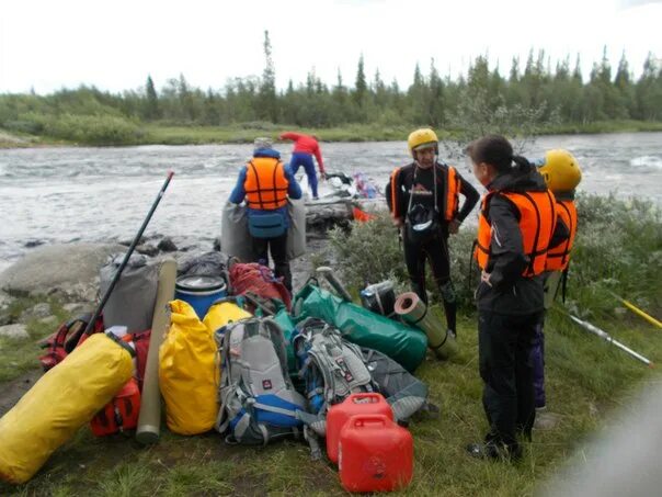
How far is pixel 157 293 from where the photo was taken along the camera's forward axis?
4148mm

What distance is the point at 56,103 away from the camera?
66812 millimetres

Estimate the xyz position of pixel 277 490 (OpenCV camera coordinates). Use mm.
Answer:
(-271, 1235, 2879)

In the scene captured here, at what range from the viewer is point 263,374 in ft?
11.1

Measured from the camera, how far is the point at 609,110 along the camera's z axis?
67.6m

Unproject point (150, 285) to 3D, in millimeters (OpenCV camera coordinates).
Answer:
(-1307, 270, 4094)

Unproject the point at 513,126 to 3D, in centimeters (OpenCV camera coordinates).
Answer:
(295, -197, 912)

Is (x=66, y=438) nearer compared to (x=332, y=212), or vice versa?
(x=66, y=438)

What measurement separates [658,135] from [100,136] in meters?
46.6

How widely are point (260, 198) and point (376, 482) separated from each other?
3.77 metres

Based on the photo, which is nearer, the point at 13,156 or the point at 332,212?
the point at 332,212

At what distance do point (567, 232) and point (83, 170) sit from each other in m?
25.9

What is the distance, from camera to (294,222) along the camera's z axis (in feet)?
20.9

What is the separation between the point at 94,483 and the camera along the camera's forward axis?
9.73 feet

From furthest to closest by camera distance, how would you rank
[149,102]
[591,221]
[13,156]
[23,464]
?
1. [149,102]
2. [13,156]
3. [591,221]
4. [23,464]

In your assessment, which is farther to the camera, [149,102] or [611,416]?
[149,102]

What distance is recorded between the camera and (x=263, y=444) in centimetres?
329

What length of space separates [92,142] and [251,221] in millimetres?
47698

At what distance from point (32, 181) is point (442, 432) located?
875 inches

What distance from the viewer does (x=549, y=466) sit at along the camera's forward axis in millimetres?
2934

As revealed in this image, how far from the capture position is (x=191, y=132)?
5559cm

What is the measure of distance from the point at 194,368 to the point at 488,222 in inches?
74.8

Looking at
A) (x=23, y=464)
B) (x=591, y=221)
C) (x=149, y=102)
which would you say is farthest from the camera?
(x=149, y=102)
